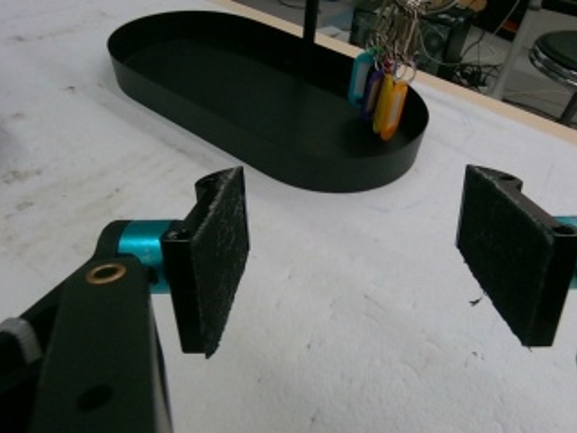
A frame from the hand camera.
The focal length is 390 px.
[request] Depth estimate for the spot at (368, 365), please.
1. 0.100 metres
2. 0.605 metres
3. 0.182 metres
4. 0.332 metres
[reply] 3
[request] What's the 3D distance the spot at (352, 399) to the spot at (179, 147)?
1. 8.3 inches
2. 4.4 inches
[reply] 1
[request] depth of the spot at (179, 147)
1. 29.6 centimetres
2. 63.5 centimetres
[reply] 1
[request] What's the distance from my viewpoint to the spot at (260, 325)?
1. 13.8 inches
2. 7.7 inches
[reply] 2
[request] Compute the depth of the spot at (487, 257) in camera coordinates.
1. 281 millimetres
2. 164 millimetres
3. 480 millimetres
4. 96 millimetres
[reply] 4
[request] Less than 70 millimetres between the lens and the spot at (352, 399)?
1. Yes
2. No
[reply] 2
